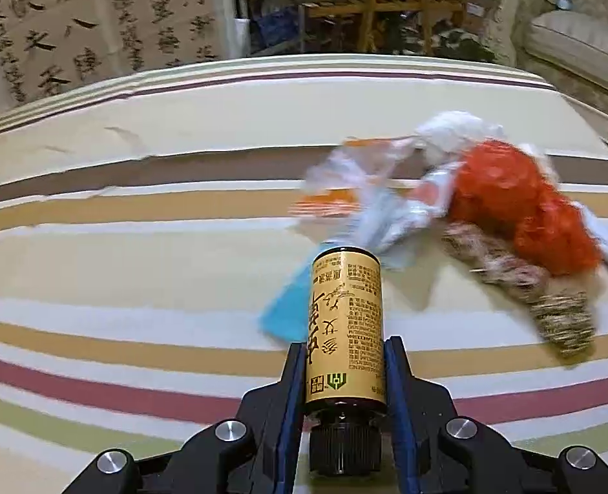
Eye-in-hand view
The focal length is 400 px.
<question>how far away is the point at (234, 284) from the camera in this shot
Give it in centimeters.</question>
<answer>Looks like 17.8 centimeters.</answer>
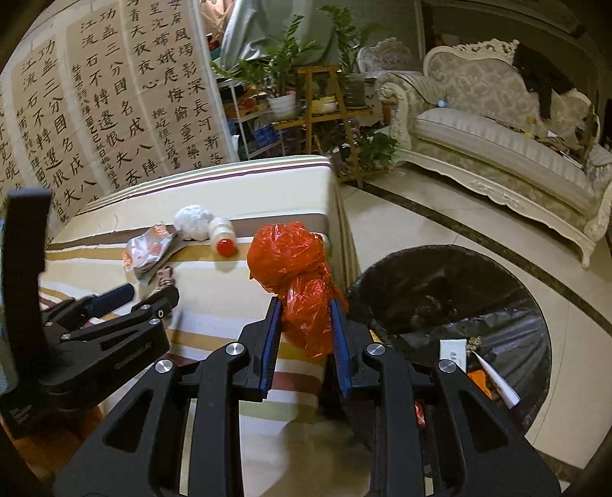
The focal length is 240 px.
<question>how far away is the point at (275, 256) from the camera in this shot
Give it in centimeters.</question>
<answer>Looks like 12.0 centimeters.</answer>
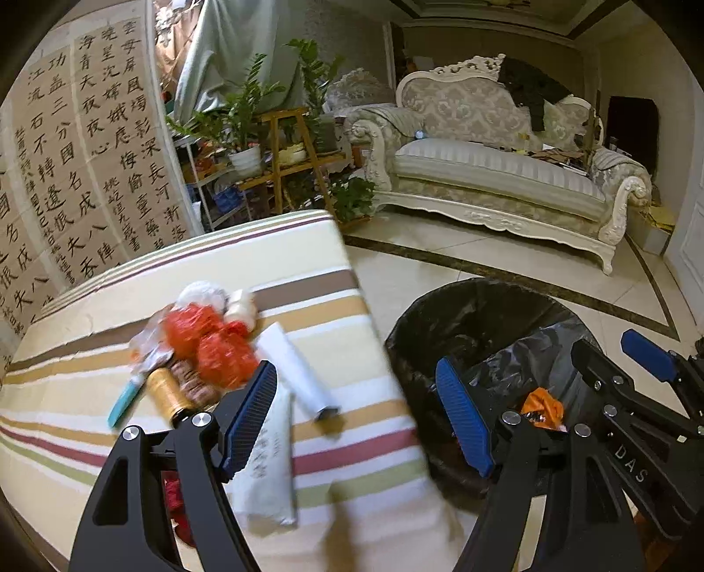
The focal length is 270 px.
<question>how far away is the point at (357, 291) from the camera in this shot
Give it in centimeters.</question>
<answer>Looks like 23.5 centimeters.</answer>
